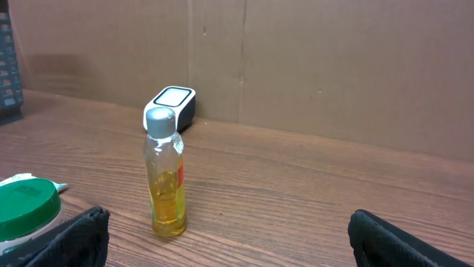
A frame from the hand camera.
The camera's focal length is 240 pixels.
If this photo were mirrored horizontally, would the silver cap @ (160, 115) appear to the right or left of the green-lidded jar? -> Left.
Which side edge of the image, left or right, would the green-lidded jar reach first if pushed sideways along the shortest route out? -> Left.
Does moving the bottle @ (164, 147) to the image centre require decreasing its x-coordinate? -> No.
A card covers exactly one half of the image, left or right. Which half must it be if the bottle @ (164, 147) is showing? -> Right.
